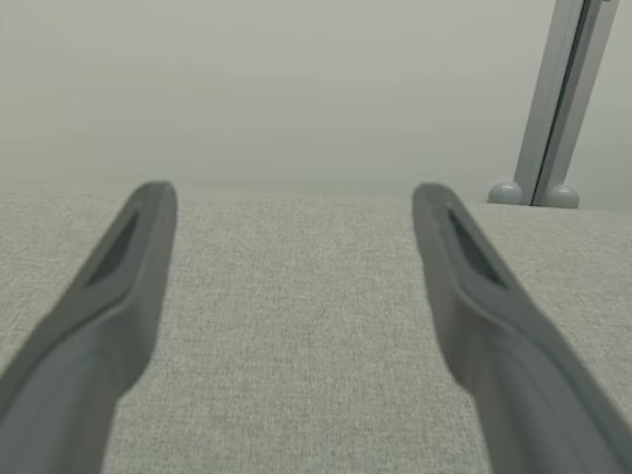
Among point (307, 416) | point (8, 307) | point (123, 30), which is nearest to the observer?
point (307, 416)

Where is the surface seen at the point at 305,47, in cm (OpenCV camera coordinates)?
(-1.1, -21.8, 69.1)

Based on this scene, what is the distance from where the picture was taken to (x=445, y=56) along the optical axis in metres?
0.687

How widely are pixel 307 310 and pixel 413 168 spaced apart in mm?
452

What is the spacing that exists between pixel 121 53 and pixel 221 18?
0.129m

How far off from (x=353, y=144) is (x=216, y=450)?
0.533m

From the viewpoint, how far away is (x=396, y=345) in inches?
12.99

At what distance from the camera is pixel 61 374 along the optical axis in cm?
7.2

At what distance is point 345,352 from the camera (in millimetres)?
325

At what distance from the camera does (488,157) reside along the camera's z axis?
29.77 inches

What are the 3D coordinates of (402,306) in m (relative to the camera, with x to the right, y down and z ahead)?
(0.049, 0.038, 0.359)

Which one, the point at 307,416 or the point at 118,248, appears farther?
the point at 307,416

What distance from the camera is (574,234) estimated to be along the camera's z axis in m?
0.440

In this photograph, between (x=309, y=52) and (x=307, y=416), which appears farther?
(x=309, y=52)

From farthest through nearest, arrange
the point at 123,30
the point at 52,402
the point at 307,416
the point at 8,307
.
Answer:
the point at 123,30 > the point at 8,307 > the point at 307,416 > the point at 52,402

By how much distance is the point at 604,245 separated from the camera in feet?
1.404

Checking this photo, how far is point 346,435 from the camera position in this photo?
0.924 ft

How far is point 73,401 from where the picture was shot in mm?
71

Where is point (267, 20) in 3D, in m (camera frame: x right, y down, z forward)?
(-0.054, -0.244, 0.676)

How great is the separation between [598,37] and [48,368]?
730mm

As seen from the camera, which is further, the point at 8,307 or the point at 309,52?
the point at 309,52

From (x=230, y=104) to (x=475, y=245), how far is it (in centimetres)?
67.6

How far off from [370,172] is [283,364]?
491 millimetres
